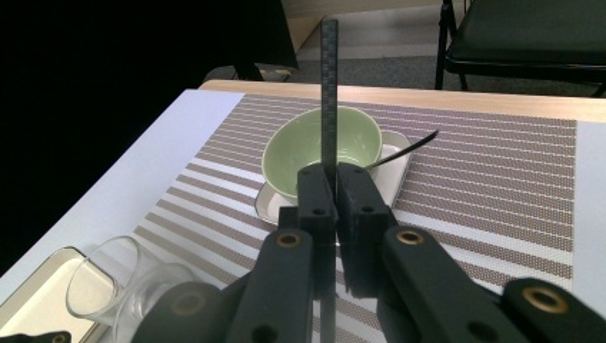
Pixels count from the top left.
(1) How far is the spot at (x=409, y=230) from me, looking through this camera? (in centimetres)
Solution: around 7.2 centimetres
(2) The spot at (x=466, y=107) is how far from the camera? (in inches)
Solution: around 15.2 inches
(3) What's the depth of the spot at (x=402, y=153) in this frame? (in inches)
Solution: around 9.3 inches
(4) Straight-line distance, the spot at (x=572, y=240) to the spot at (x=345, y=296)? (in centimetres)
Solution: around 19.0 centimetres
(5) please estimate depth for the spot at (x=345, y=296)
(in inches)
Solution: around 10.8 inches
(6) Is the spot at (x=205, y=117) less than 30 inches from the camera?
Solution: yes
